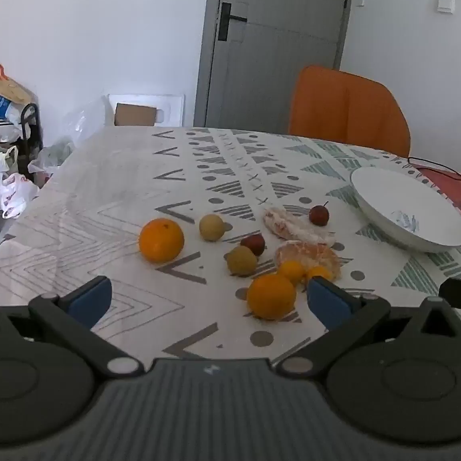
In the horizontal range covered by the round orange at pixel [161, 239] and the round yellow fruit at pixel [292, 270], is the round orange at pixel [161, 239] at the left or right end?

Left

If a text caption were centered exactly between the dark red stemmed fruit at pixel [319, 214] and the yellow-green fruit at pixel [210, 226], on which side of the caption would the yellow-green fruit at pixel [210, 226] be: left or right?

Left

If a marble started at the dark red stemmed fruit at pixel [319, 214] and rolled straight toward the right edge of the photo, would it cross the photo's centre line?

No

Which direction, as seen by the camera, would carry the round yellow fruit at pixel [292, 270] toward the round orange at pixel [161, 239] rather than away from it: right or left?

Left

